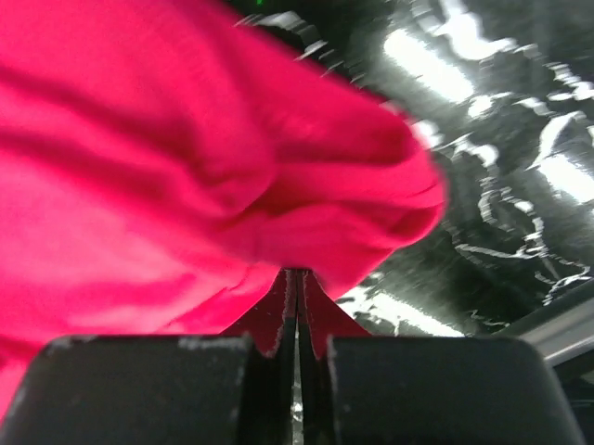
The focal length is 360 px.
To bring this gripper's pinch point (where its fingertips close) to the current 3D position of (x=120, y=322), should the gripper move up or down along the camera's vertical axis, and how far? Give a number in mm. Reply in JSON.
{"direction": "down", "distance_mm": 30}

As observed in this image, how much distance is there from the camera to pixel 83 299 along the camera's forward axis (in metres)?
0.178

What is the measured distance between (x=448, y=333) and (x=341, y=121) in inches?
5.78

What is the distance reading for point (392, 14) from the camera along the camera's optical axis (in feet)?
0.369

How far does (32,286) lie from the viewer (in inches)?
6.86

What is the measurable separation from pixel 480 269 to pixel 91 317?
0.196 m

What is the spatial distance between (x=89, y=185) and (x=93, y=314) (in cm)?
8.0

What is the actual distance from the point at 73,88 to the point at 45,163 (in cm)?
3.1

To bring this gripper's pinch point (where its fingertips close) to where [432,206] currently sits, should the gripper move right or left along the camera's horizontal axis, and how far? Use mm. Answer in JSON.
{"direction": "right", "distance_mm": 52}

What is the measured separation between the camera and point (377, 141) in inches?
5.11

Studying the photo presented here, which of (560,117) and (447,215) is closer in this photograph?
(560,117)

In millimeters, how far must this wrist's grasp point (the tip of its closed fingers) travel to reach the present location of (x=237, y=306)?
43

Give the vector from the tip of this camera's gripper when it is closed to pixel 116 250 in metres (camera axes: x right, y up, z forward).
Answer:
(-0.079, 0.009, 0.009)

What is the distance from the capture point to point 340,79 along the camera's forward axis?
0.126 m

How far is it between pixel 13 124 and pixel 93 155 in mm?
29

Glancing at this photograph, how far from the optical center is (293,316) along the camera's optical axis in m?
0.092

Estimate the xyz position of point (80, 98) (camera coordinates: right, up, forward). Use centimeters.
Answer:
(-7.7, 4.4, 12.5)

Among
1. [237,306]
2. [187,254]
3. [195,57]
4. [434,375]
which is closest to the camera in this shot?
[434,375]

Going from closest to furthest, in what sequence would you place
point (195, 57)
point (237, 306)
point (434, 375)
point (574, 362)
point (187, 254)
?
1. point (434, 375)
2. point (195, 57)
3. point (187, 254)
4. point (237, 306)
5. point (574, 362)

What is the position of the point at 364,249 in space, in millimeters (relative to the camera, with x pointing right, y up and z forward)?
(26, -10, 150)

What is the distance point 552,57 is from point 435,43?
0.038 meters

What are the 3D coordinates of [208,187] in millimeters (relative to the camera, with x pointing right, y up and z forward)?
(-35, 15, 138)

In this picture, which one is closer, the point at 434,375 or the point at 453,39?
the point at 434,375

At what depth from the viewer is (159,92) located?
123mm

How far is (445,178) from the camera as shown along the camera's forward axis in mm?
147

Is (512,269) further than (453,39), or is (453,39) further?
(512,269)

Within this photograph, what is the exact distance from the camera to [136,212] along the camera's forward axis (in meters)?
0.142
